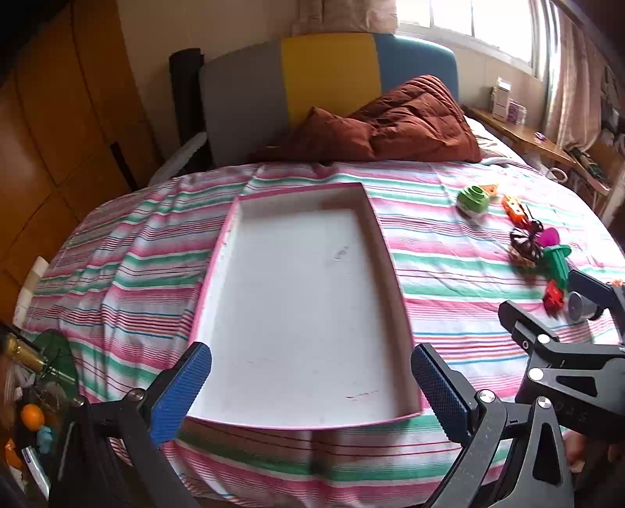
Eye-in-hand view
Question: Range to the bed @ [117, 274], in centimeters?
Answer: Approx. 30.2 centimetres.

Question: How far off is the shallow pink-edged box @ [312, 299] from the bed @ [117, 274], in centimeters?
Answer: Approx. 32.7 centimetres.

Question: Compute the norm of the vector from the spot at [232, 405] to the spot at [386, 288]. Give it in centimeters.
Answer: Approx. 18.7 centimetres.

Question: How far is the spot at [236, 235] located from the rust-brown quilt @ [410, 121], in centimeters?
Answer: Approx. 44.0 centimetres.

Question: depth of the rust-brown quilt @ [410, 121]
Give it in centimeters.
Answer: Approx. 41.9 centimetres.

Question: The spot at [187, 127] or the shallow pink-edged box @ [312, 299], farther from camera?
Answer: The spot at [187, 127].

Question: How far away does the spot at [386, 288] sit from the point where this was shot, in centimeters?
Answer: Approx. 23.8 centimetres.

